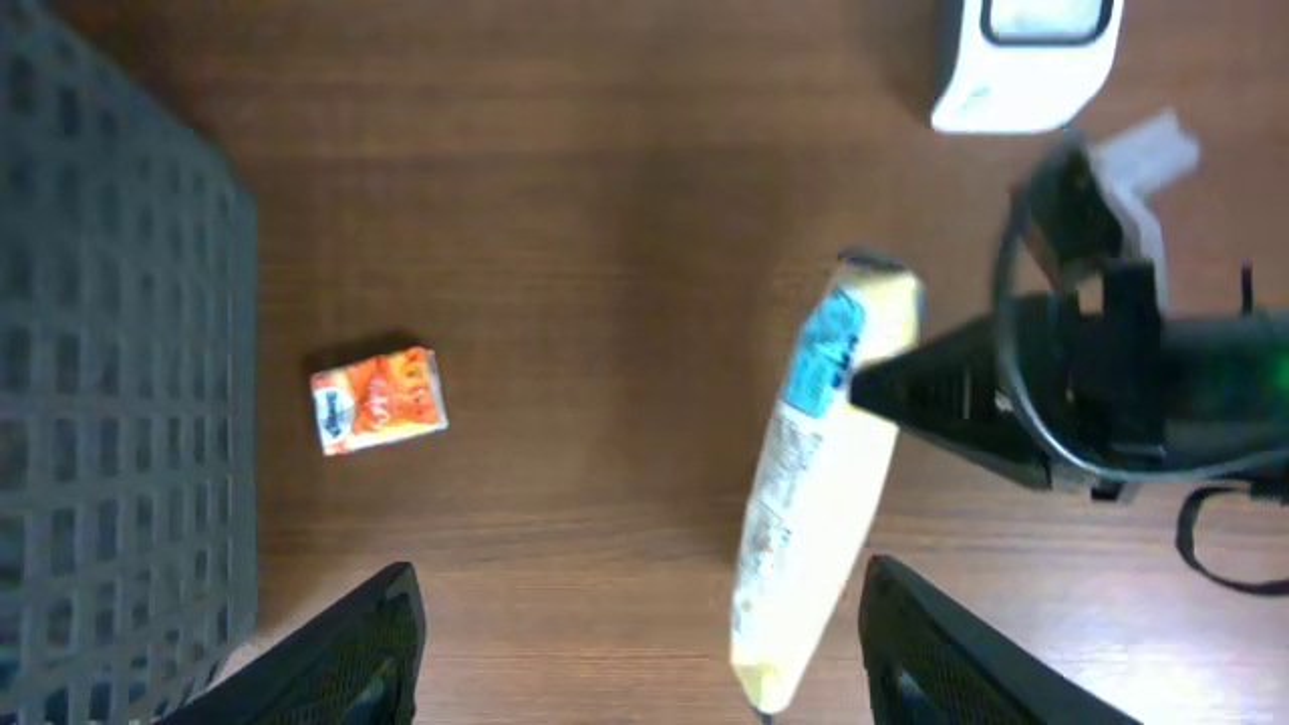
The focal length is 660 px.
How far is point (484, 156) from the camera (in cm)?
44.4
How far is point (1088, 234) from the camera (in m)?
0.243
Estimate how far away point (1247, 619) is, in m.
0.408
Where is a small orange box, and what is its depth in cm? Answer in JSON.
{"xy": [377, 395], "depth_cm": 40.5}
